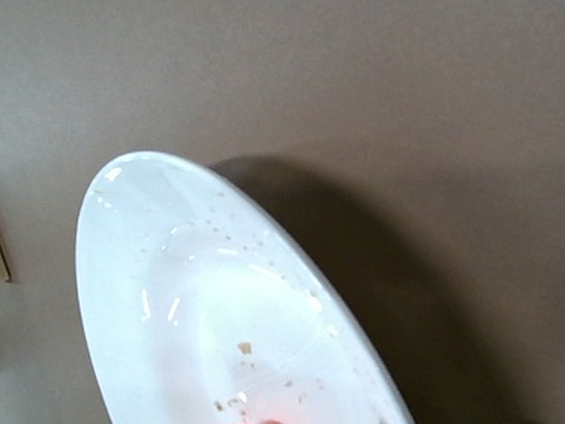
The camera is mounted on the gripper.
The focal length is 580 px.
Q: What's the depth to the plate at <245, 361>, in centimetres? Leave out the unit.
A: 24.6
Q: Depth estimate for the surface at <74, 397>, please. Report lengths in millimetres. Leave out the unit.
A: 495
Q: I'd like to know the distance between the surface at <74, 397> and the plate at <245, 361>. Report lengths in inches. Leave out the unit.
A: 12.1
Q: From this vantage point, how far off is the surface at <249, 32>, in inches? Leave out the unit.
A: 7.7
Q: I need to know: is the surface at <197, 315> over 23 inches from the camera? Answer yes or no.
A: no
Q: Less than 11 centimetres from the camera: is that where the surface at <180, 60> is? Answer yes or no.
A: no
